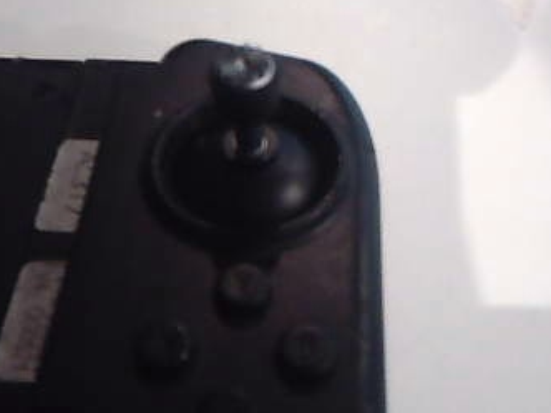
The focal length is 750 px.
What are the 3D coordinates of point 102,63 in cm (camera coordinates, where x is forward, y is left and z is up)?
(14.1, 3.2, 2.6)

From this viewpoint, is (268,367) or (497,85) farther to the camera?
(497,85)

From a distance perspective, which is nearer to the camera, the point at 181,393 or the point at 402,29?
the point at 181,393

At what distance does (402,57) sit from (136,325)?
103 mm

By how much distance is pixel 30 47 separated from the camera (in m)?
0.177

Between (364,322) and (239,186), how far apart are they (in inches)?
1.06

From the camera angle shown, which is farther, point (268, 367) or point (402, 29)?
point (402, 29)

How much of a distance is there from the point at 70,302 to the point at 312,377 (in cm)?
3.4

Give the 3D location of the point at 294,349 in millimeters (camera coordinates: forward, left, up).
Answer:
(91, -2, -17)

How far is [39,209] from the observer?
12.2 cm

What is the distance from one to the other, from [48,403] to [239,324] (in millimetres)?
25

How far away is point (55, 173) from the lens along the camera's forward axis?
0.126m

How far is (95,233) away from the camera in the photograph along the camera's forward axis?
0.348 ft

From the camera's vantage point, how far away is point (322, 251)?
0.333 feet

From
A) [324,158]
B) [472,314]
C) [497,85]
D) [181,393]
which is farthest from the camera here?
[497,85]

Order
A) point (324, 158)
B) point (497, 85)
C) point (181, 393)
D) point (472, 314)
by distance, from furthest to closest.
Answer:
point (497, 85)
point (472, 314)
point (324, 158)
point (181, 393)

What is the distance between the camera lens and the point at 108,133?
11.9 cm

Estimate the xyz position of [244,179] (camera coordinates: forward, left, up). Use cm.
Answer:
(10.8, 0.4, 0.4)

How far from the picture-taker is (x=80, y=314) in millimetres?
99

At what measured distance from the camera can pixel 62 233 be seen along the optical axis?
118 millimetres

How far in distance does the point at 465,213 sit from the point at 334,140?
52mm

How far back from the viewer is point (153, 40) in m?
0.178

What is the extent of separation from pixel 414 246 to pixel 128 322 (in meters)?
0.071
